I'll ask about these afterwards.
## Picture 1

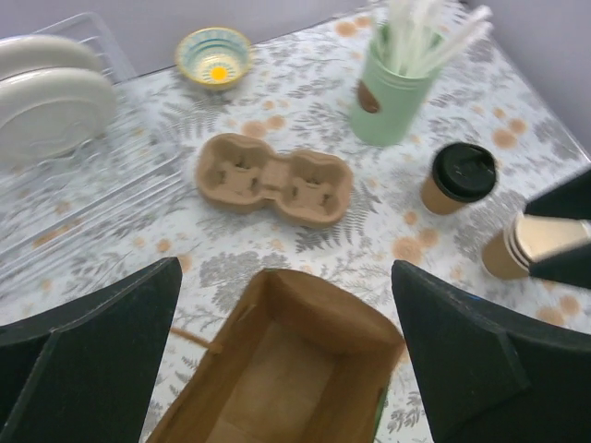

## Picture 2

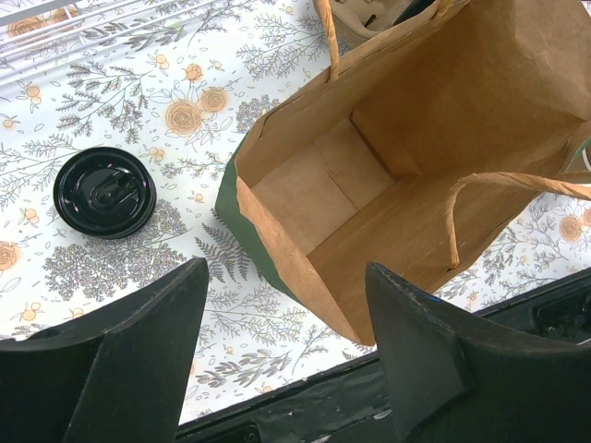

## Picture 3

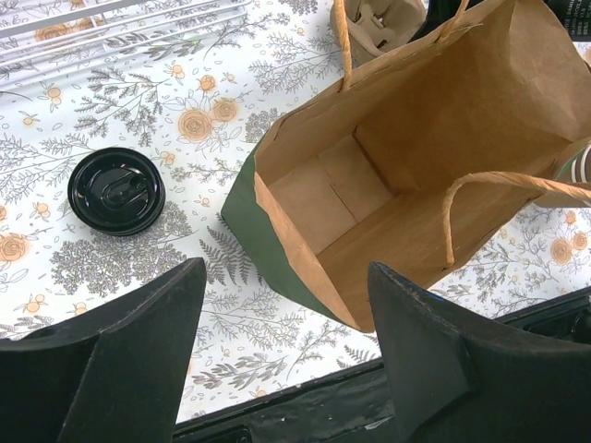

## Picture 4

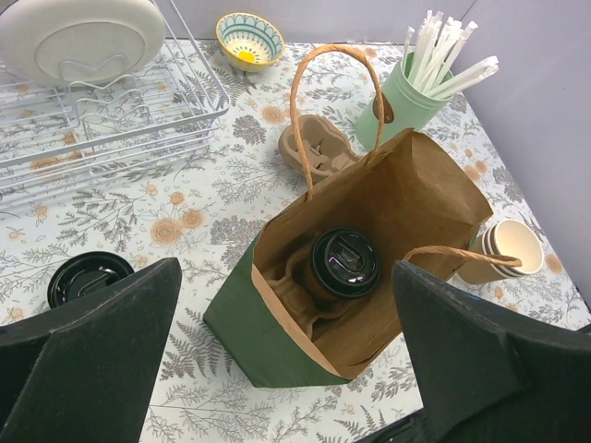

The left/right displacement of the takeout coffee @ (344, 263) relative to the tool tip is 7 centimetres right.
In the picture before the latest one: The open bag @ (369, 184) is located 35 centimetres from the end effector's fingertips.
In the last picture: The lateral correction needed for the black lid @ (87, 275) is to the left.
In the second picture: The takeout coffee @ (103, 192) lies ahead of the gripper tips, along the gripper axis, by 18 centimetres.
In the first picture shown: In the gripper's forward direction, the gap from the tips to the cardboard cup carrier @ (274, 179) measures 29 centimetres.
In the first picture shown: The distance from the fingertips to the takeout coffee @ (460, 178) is 40 centimetres.
